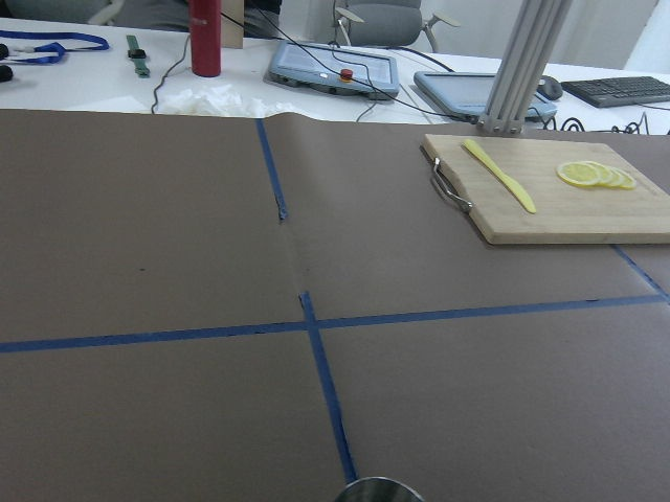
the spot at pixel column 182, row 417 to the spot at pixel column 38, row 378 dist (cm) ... 11.1
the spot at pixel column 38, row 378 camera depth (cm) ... 35.0
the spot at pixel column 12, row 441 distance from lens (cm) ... 31.1
